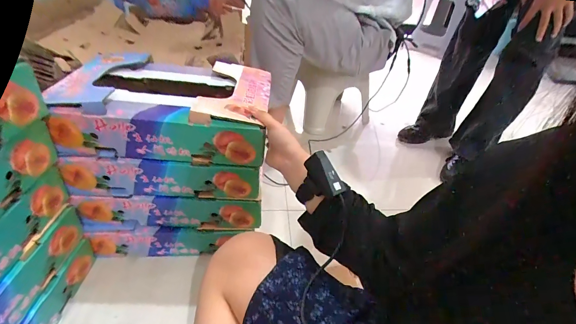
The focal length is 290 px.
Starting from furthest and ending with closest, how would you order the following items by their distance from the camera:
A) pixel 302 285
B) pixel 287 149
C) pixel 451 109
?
pixel 451 109, pixel 287 149, pixel 302 285

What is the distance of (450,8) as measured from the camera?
2.105 metres

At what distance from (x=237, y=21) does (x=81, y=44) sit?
534 millimetres

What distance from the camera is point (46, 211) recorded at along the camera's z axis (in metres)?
0.519

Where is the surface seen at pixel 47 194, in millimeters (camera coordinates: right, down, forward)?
(-426, 57, 518)

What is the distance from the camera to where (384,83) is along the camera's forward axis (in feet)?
3.896

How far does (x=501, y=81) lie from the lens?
1.039 meters

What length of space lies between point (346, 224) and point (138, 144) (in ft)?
1.275

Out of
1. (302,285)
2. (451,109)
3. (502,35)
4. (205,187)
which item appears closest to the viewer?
(302,285)

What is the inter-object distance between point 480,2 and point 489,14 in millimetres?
76

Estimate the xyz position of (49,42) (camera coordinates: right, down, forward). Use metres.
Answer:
(-0.742, -0.372, 0.913)

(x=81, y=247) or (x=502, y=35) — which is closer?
(x=81, y=247)

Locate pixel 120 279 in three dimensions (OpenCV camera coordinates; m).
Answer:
(-0.375, 0.262, 0.656)

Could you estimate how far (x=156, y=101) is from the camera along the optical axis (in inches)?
21.44

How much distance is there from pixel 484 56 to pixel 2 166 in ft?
4.542

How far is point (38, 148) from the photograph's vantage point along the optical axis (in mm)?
484

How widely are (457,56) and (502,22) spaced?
6.63 inches

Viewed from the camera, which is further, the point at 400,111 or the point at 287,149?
the point at 400,111

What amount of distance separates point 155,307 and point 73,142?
0.358m

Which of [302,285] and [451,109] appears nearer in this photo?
[302,285]

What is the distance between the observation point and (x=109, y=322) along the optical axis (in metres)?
0.575

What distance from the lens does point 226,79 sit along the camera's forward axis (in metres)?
0.628

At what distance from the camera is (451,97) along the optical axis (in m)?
1.210
